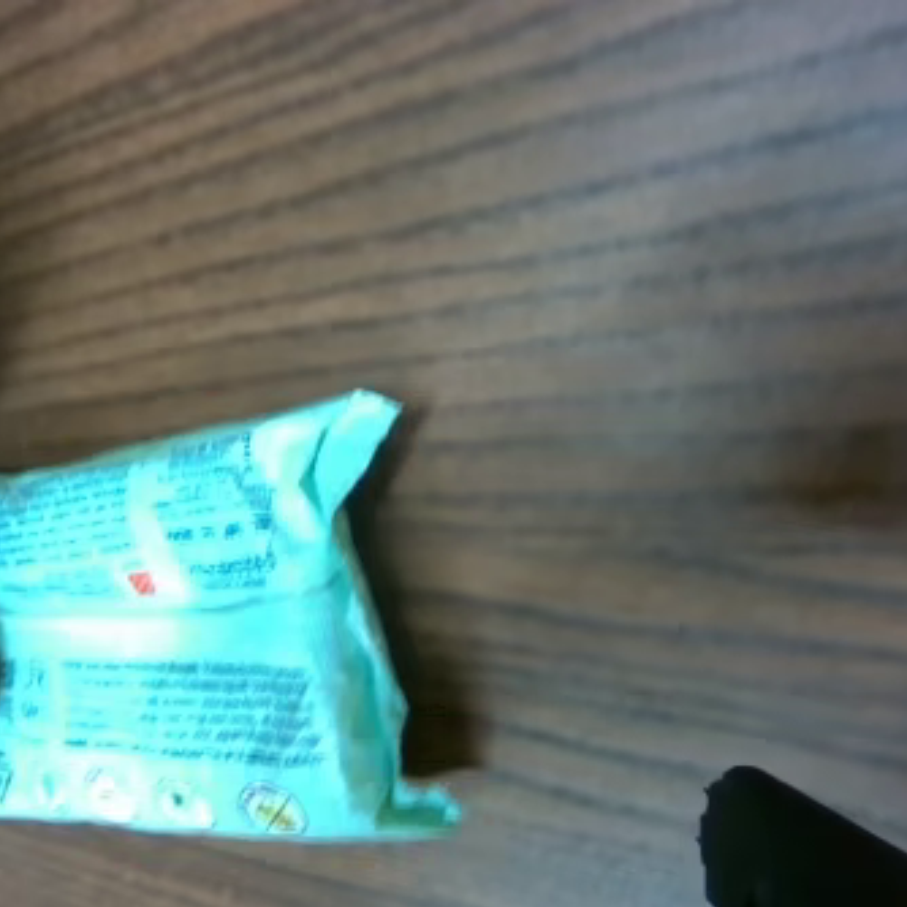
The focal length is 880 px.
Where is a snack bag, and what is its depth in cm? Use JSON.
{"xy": [147, 566], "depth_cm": 15.3}
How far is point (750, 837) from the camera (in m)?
0.09
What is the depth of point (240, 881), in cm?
18.9
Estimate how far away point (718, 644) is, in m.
0.14
